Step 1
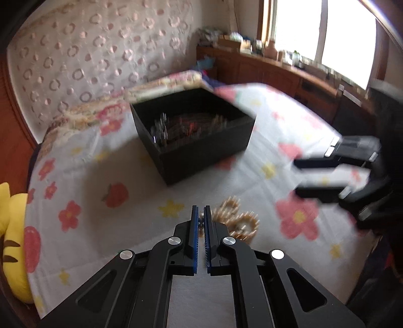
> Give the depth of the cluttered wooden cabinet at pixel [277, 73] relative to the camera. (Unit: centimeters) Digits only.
105.9
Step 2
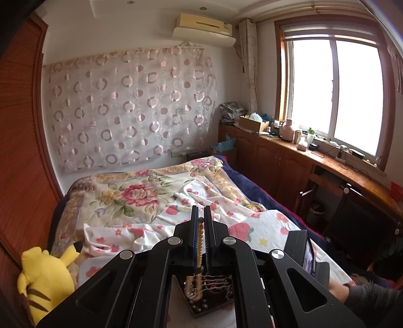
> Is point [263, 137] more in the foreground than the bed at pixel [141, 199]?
No.
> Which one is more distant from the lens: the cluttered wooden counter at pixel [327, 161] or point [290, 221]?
cluttered wooden counter at pixel [327, 161]
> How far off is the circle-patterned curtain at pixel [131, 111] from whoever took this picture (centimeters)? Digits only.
164.8
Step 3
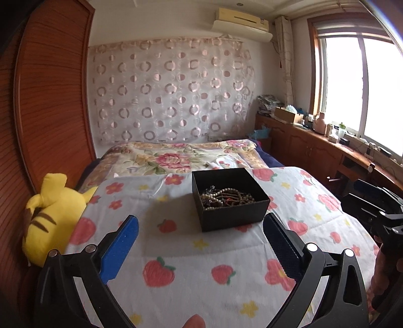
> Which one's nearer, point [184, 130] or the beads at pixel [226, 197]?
beads at pixel [226, 197]
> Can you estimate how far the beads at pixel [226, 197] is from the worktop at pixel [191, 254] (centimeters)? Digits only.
13.6
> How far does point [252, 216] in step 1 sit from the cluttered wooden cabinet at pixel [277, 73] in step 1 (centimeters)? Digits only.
143.6
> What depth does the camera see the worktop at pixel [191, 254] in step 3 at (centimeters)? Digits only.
22.2
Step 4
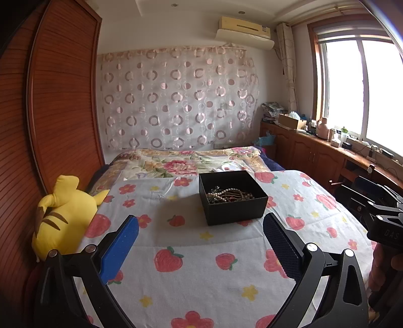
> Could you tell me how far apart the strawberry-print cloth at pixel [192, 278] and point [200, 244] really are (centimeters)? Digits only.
7.2
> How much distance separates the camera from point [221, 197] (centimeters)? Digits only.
34.8
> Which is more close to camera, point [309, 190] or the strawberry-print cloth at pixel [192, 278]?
strawberry-print cloth at pixel [192, 278]
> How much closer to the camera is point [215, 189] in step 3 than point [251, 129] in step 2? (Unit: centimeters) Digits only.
139.3
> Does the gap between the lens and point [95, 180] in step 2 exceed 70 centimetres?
Yes.
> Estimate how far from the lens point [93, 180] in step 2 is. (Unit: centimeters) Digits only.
104.0
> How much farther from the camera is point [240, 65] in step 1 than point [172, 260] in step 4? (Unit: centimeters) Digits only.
111.6
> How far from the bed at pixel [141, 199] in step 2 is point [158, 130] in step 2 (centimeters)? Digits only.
119.4
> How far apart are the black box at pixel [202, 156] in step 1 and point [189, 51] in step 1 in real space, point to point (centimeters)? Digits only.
220.3
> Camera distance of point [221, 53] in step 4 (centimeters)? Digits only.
169.4
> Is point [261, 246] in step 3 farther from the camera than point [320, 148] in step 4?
No.
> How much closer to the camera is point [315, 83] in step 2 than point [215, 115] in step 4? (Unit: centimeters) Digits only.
87.9
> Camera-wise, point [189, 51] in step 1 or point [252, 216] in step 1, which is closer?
point [252, 216] in step 1
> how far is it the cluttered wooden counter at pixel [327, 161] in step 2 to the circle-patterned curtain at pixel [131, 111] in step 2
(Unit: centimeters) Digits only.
216.3
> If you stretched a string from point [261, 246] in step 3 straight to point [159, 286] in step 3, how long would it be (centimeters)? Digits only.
17.9
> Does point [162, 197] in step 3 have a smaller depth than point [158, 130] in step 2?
Yes.
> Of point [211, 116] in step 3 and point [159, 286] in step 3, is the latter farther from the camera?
No.
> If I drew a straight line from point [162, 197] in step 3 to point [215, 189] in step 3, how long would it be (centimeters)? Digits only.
12.5
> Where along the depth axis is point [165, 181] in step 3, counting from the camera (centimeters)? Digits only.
40.7
